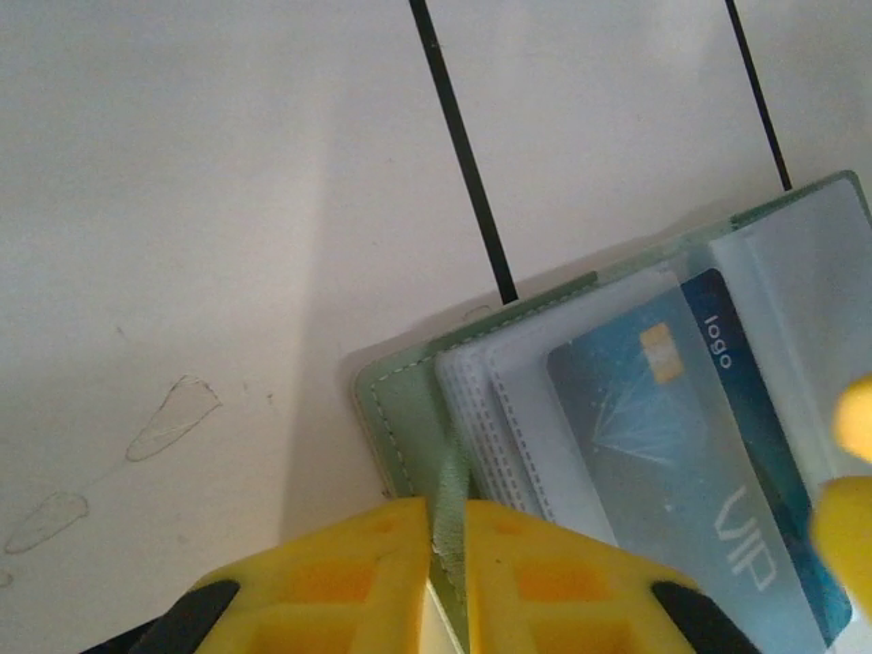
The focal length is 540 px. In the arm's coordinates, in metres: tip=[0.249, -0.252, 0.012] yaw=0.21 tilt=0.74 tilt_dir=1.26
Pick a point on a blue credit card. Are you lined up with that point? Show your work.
Blue credit card: pixel (695, 476)
Spot straight below the gripper: (441, 526)
Gap right in the picture ≈ 0.052 m
Gap up in the picture ≈ 0.007 m
Picture right, in the arm's axes = (cos(yaw), sin(yaw)) = (cos(0.21), sin(0.21)) = (0.978, 0.208)
Picture up, in the arm's axes = (-sin(yaw), cos(yaw)) = (-0.208, 0.978)
Move = gap right * picture right + gap up * picture up = 0.052 * (0.978, 0.208) + 0.007 * (-0.208, 0.978) = (0.049, 0.018) m
Target = tip + move = (0.249, -0.252) + (0.049, 0.018) = (0.298, -0.234) m
Length of the move = sqrt(0.049^2 + 0.018^2) = 0.052 m
Lined up (within 0.02 m)? 0.052 >= 0.02, so no
